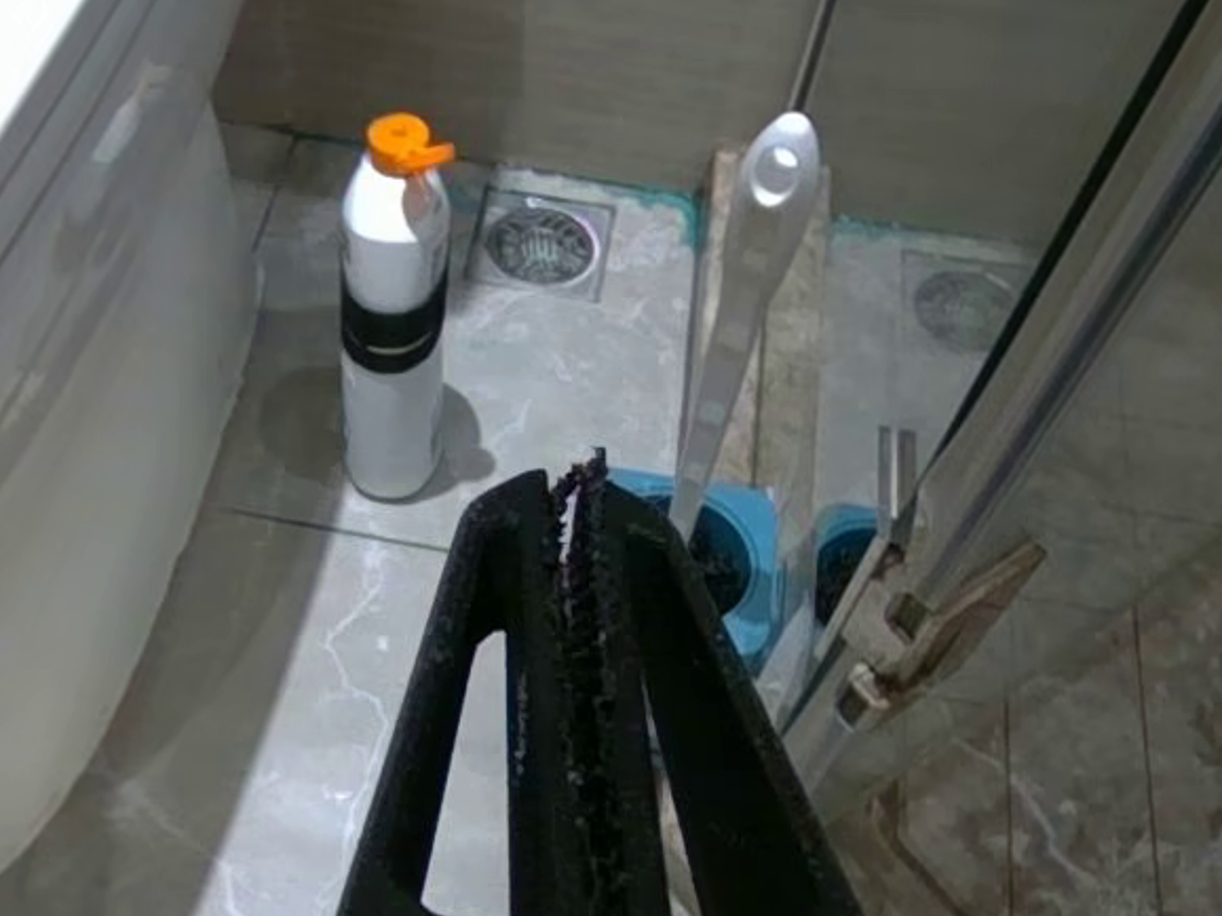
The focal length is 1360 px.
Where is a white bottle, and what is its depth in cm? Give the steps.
Location: (395, 197)
Opposite edges: (343, 305), (444, 308)
Apparent span = √((444 − 343)² + (308 − 305)²) = 101 px
Real span ≈ 5.1 cm
Depth = focal length × real span ÷ apparent span = 1360 × 5.1 ÷ 101 = 68.7 cm
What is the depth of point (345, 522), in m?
0.795
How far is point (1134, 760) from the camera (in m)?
0.704
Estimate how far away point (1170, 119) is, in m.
0.285
